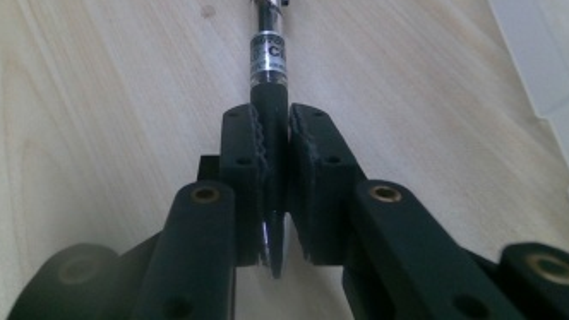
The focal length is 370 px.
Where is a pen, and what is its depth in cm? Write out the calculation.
Pixel: (266, 69)
Endpoints: (251, 94), (287, 94)
Size in the image = 287 - 251 = 36 px
Actual size ~ 1.0 cm
Distance from the camera = focal length * actual size / size in the image = 370 * 1.0 / 36 = 10.3 cm
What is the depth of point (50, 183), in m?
0.123
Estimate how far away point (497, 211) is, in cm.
10.6
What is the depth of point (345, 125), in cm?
12.2
